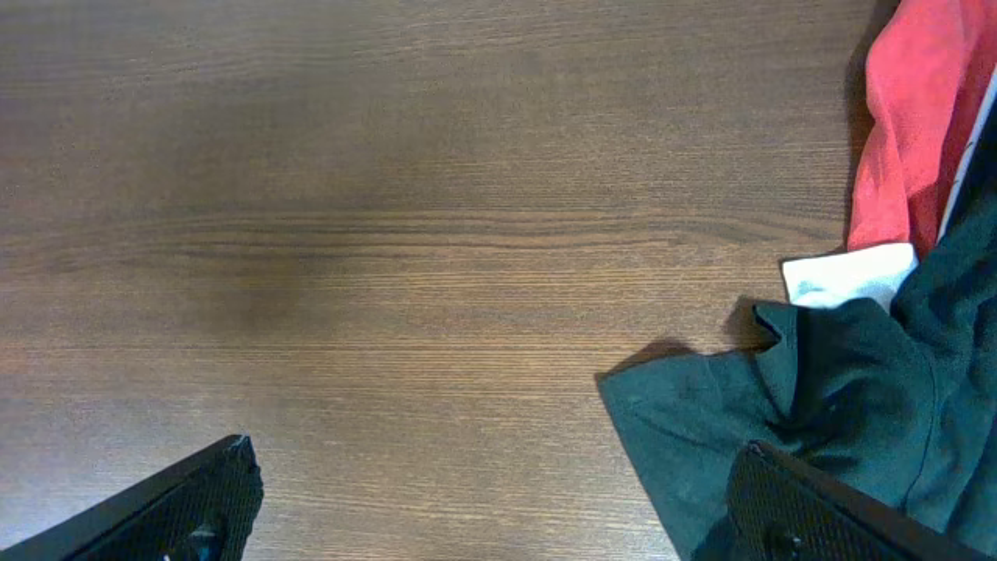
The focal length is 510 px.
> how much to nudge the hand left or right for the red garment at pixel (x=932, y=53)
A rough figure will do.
Right 0.30 meters.
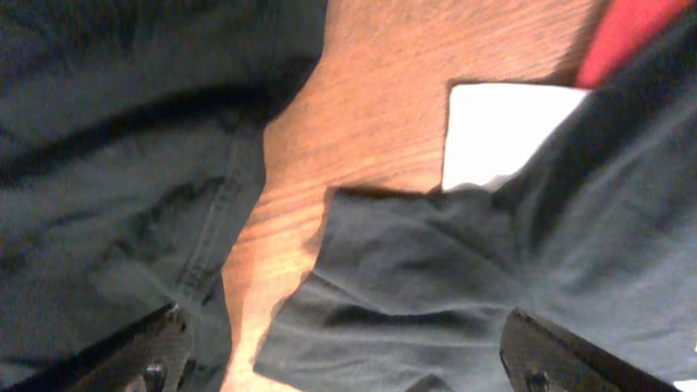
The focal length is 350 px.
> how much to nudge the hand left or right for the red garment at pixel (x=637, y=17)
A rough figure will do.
Right 0.14 meters.
